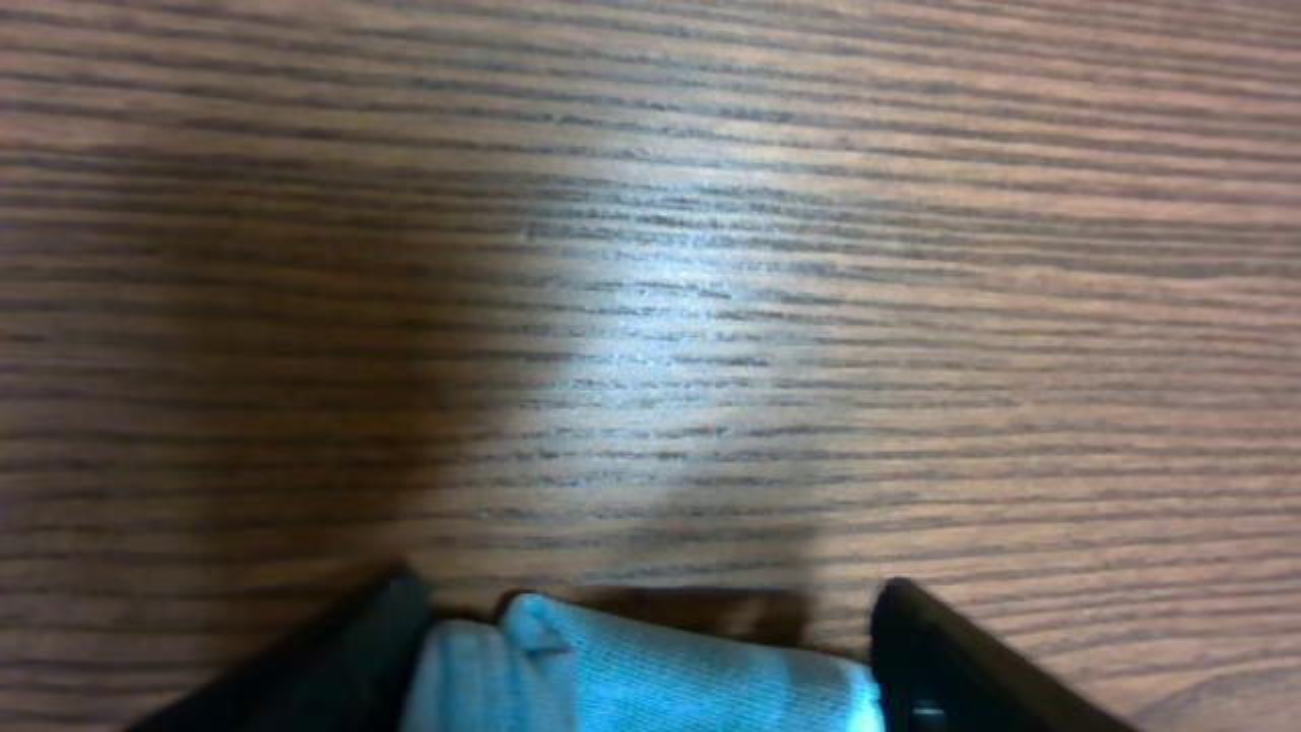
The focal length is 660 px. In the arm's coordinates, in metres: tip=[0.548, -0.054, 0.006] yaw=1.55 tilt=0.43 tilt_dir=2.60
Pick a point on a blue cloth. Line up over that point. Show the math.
Blue cloth: at (576, 669)
Where the gripper would land: (630, 571)
Offset right in the image ≈ -0.010 m
Offset up in the image ≈ -0.012 m
Image right, in the arm's axes = (cos(yaw), sin(yaw)) = (cos(1.55), sin(1.55)) = (0.021, 1.000)
Image up, in the arm's axes = (-sin(yaw), cos(yaw)) = (-1.000, 0.021)
Move = offset right × image right + offset up × image up = -0.010 × (0.021, 1.000) + (-0.012) × (-1.000, 0.021) = (0.012, -0.010) m
Goal = tip + move = (0.548, -0.054) + (0.012, -0.010) = (0.560, -0.064) m
Distance to move = √(0.012² + (-0.010)²) = 0.016 m
Lined up already (within 0.02 m)? 0.016 < 0.02, so yes
